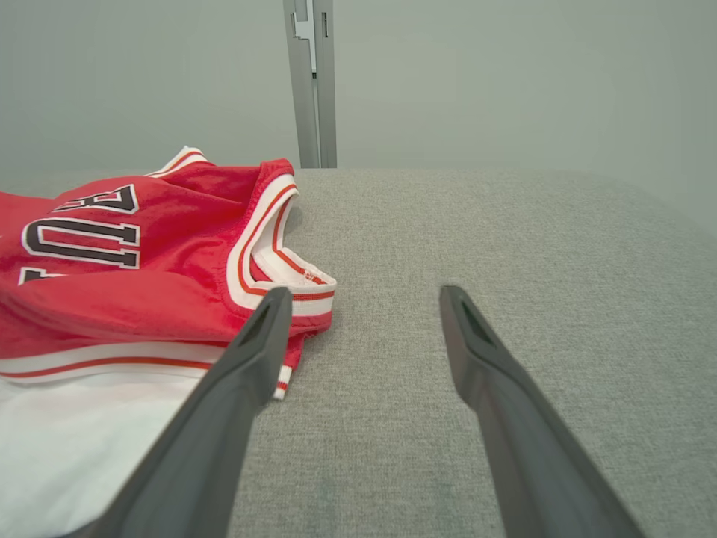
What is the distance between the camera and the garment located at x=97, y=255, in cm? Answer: 21.6 centimeters
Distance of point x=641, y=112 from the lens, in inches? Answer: 25.9 inches
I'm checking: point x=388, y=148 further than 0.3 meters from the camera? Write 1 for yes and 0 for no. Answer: 1
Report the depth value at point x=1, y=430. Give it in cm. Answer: 15.1 centimeters
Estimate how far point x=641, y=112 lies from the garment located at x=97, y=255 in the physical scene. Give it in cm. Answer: 85.2 centimeters
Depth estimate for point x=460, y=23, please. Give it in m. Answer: 0.586 meters
